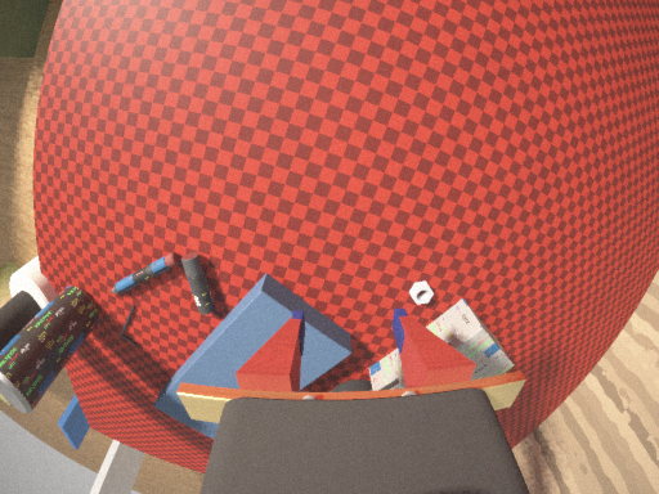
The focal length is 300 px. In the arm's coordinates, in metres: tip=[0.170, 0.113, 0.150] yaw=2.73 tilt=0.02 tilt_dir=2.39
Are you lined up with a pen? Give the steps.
Pen: at (147, 273)
Going straight down, the gripper lands at: (340, 253)
Gap right in the image ≈ -0.156 m
Gap up in the image ≈ -0.010 m
Image right, in the arm's axes = (cos(yaw), sin(yaw)) = (cos(2.73), sin(2.73)) = (-0.916, 0.400)
Image up, in the arm's axes = (-sin(yaw), cos(yaw)) = (-0.400, -0.916)
Move = gap right × image right + gap up × image up = -0.156 × (-0.916, 0.400) + (-0.010) × (-0.400, -0.916) = (0.147, -0.053) m
Target = tip + move = (0.170, 0.113) + (0.147, -0.053) = (0.317, 0.060) m
Length of the move = √(0.147² + (-0.053)²) = 0.156 m
Lined up (within 0.02 m)? 0.156 ≥ 0.02, so no
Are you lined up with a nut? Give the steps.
Nut: at (424, 296)
Going straight down, the gripper lands at: (340, 253)
Gap right in the image ≈ 0.069 m
Gap up in the image ≈ -0.039 m
Image right, in the arm's axes = (cos(yaw), sin(yaw)) = (cos(2.73), sin(2.73)) = (-0.916, 0.400)
Image up, in the arm's axes = (-sin(yaw), cos(yaw)) = (-0.400, -0.916)
Move = gap right × image right + gap up × image up = 0.069 × (-0.916, 0.400) + (-0.039) × (-0.400, -0.916) = (-0.048, 0.063) m
Target = tip + move = (0.170, 0.113) + (-0.048, 0.063) = (0.122, 0.176) m
Length of the move = √((-0.048)² + 0.063²) = 0.079 m
Lined up (within 0.02 m)? 0.079 ≥ 0.02, so no
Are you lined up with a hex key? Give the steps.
Hex key: at (126, 326)
Going straight down, the gripper lands at: (340, 253)
Gap right in the image ≈ -0.212 m
Gap up in the image ≈ -0.077 m
Image right, in the arm's axes = (cos(yaw), sin(yaw)) = (cos(2.73), sin(2.73)) = (-0.916, 0.400)
Image up, in the arm's axes = (-sin(yaw), cos(yaw)) = (-0.400, -0.916)
Move = gap right × image right + gap up × image up = -0.212 × (-0.916, 0.400) + (-0.077) × (-0.400, -0.916) = (0.225, -0.014) m
Target = tip + move = (0.170, 0.113) + (0.225, -0.014) = (0.395, 0.099) m
Length of the move = √(0.225² + (-0.014)²) = 0.225 m
Lined up (within 0.02 m)? 0.225 ≥ 0.02, so no
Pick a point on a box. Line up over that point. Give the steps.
Box: at (247, 338)
Going straight down, the gripper lands at: (340, 253)
Gap right in the image ≈ -0.073 m
Gap up in the image ≈ -0.060 m
Image right, in the arm's axes = (cos(yaw), sin(yaw)) = (cos(2.73), sin(2.73)) = (-0.916, 0.400)
Image up, in the arm's axes = (-sin(yaw), cos(yaw)) = (-0.400, -0.916)
Move = gap right × image right + gap up × image up = -0.073 × (-0.916, 0.400) + (-0.060) × (-0.400, -0.916) = (0.091, 0.026) m
Target = tip + move = (0.170, 0.113) + (0.091, 0.026) = (0.261, 0.139) m
Length of the move = √(0.091² + 0.026²) = 0.095 m
Lined up before moving (within 0.02 m)? 0.095 ≥ 0.02, so no
